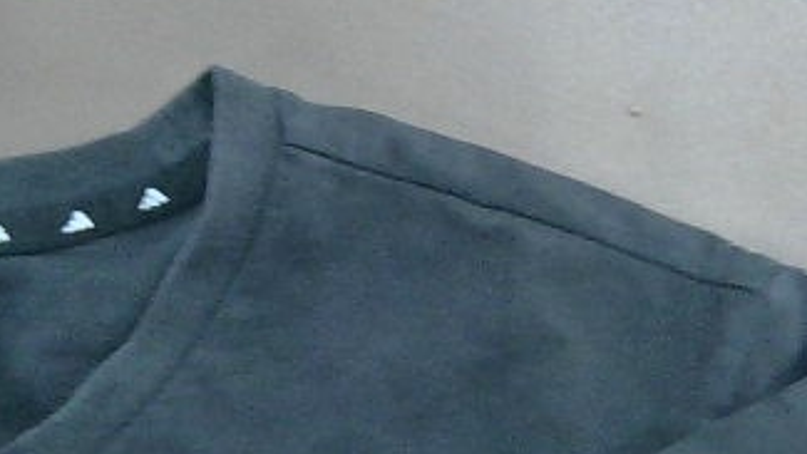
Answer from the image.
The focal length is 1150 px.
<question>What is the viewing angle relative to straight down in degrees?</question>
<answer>15</answer>
